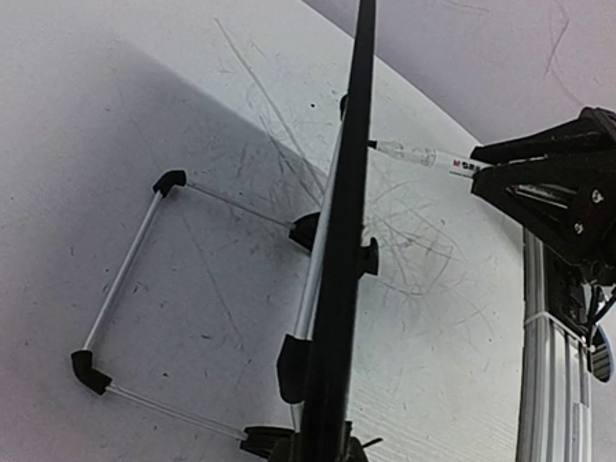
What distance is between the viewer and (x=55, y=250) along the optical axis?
24.7 cm

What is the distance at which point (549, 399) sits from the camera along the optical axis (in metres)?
0.390

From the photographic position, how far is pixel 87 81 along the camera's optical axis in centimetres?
32.3

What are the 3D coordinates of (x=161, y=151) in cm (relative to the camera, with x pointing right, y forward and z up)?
(-10.7, 32.7, 5.7)

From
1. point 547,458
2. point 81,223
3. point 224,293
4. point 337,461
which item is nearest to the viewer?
point 337,461

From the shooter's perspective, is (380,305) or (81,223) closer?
(81,223)

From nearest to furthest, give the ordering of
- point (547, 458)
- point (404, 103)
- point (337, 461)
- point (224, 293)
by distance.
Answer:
point (337, 461) < point (224, 293) < point (547, 458) < point (404, 103)

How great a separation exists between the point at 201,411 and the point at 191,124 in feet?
0.719

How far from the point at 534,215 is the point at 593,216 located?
0.105 ft

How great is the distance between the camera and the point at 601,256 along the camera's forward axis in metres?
0.217

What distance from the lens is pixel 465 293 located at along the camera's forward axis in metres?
0.427

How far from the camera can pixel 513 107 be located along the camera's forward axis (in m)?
0.606

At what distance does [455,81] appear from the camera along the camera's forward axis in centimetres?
61.6

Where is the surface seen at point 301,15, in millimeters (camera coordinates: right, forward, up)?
(-9, 559, 276)

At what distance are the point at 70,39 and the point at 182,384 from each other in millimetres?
290

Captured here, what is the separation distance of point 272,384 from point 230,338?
3.8 cm

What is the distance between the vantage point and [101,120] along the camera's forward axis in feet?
1.024

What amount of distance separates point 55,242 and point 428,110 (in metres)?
0.492

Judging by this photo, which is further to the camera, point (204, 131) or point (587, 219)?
point (204, 131)

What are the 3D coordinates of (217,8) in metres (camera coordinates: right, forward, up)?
(-0.100, 0.469, 0.243)

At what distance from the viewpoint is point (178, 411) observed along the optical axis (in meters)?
0.237

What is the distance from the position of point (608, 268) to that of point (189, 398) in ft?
0.782
